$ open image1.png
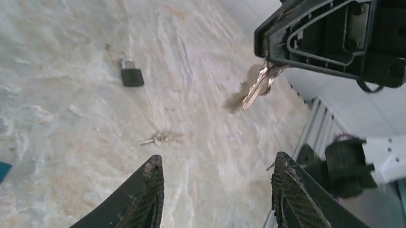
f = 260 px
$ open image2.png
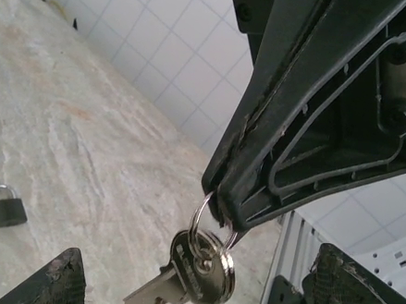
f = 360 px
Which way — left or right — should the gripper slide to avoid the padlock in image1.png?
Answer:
right
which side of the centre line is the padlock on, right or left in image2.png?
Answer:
left
